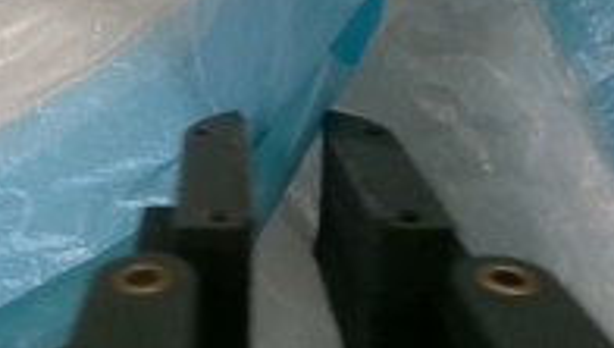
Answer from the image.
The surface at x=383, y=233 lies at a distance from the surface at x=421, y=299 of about 0.9 cm.
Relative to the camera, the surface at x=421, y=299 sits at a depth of 7.7 cm.
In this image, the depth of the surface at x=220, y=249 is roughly 7.4 cm.
